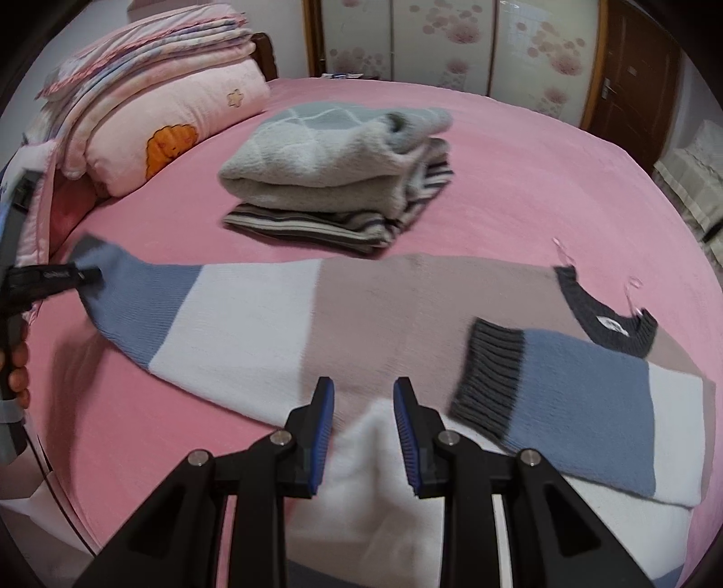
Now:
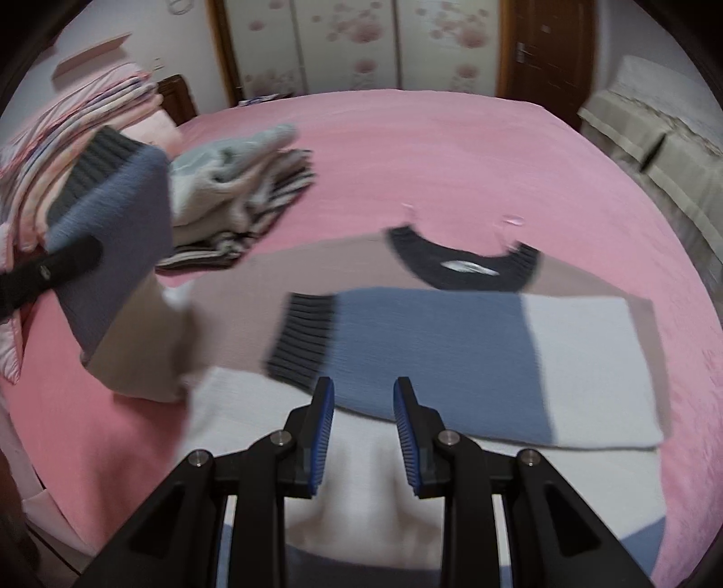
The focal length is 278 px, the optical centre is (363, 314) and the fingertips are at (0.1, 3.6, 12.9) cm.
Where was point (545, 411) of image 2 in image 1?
[652, 470]
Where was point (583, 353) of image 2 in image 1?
[676, 423]
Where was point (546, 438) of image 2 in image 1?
[649, 492]
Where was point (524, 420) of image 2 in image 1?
[640, 476]
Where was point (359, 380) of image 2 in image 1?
[545, 432]
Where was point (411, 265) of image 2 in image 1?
[576, 313]
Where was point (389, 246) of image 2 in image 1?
[558, 287]
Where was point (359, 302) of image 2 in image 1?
[541, 345]
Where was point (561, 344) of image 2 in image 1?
[666, 413]
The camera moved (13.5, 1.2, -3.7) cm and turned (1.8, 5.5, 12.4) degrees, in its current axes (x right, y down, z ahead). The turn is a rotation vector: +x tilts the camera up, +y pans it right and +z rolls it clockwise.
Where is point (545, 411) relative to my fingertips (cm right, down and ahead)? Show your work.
Match in image 1: (652, 470)
Lens distortion: too large to triangulate
Estimated depth ≈ 16.7 cm
Right of the camera ≈ 13.7 cm
Down from the camera ≈ 7.3 cm
From the fingertips = (right, down, depth) − fingertips = (13.7, 7.3, 16.7) − (0.1, 3.6, 12.9) = (13.6, 3.7, 3.8) cm
Would closing now pinch that exact spot? no
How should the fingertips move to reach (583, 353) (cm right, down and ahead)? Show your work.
Match in image 1: (676, 423)
Lens distortion: too large to triangulate
Estimated depth ≈ 18.7 cm
Right of the camera ≈ 19.5 cm
Down from the camera ≈ 3.4 cm
From the fingertips = (right, down, depth) − fingertips = (19.5, 3.4, 18.7) − (0.1, 3.6, 12.9) = (19.4, -0.2, 5.8) cm
Would closing now pinch that exact spot? no
